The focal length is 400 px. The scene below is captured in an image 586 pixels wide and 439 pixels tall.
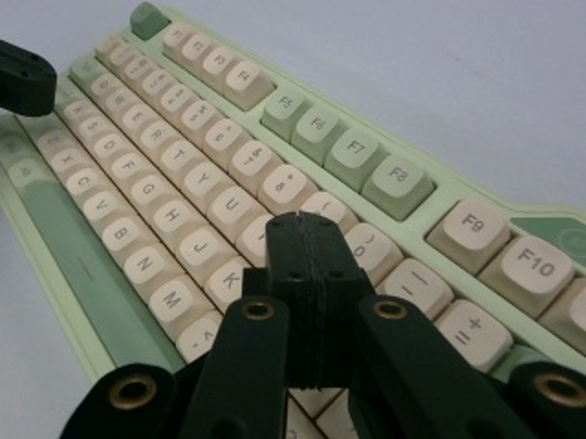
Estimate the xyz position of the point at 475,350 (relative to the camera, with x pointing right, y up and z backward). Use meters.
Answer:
(0.048, -0.034, -0.108)

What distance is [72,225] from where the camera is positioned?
0.516 feet

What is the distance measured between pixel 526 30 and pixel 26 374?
0.30 meters

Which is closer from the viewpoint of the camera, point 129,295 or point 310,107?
point 129,295

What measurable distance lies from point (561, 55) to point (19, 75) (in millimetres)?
256

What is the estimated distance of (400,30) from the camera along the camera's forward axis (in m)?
0.24

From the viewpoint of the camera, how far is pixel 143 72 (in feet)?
0.65

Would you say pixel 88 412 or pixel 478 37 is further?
pixel 478 37

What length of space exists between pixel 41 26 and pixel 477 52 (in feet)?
1.07

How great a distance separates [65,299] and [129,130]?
0.08 metres

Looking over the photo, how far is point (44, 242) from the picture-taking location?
0.16 metres

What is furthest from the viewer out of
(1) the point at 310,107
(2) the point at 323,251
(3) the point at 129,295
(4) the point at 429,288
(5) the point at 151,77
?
(5) the point at 151,77

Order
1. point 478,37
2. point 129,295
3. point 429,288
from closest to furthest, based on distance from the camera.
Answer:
point 429,288 < point 129,295 < point 478,37

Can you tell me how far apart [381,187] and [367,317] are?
3.01 inches

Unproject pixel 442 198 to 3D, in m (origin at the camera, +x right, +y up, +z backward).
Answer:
(0.050, 0.007, -0.139)

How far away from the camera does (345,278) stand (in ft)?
0.25

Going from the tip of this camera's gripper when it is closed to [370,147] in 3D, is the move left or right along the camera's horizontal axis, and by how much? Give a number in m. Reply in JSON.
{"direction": "right", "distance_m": 0.027}

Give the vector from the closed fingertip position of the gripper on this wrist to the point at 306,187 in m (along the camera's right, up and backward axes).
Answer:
(0.004, 0.018, -0.030)

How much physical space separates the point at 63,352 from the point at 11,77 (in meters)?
0.12

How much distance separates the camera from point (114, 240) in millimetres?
148

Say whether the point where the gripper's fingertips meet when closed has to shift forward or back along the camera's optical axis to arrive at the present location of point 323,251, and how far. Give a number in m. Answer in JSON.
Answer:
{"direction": "back", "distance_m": 0.027}

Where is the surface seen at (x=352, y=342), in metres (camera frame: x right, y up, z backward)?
(0.011, -0.023, -0.074)

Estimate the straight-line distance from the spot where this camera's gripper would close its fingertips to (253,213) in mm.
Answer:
37

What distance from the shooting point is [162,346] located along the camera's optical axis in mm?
126

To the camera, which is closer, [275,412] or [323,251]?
[275,412]

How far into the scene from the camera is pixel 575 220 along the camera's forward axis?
12.8cm

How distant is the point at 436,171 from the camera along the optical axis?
5.69 inches
